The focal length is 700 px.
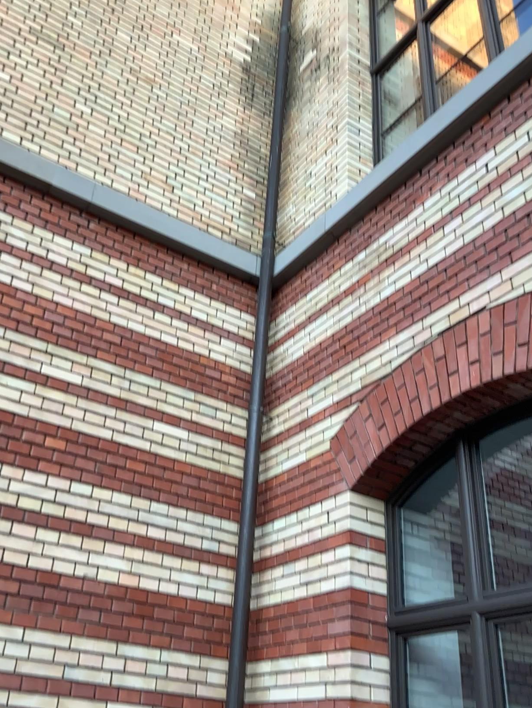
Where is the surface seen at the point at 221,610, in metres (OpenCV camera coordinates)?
(-0.26, 1.48, 4.06)

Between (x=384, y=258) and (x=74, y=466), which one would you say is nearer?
(x=74, y=466)

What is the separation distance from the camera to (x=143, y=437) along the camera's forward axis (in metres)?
4.23

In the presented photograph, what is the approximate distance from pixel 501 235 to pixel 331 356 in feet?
4.35

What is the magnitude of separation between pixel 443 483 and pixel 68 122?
350 centimetres

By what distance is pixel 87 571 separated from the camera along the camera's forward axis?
374 centimetres

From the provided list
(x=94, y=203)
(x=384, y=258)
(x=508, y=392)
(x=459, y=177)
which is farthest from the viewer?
(x=94, y=203)

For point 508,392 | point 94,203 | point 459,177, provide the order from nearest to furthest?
point 508,392
point 459,177
point 94,203

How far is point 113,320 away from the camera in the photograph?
4.42m

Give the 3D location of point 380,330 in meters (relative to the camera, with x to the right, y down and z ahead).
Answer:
(0.65, -0.14, 3.96)

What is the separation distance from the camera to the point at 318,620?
11.8 ft

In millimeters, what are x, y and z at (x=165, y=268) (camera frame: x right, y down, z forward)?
(-697, -596, 4813)

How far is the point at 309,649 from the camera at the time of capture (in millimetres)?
3566

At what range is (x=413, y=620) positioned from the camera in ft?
10.7

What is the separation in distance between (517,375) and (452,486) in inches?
45.3

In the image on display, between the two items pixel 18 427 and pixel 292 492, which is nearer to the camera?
pixel 18 427

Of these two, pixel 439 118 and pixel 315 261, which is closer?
pixel 439 118

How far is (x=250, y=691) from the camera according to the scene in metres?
3.80

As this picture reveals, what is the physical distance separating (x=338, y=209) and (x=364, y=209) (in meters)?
0.26

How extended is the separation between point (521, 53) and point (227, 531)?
3.16 metres

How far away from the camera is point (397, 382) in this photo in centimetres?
370

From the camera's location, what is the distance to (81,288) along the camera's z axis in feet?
14.3

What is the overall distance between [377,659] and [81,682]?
146 centimetres
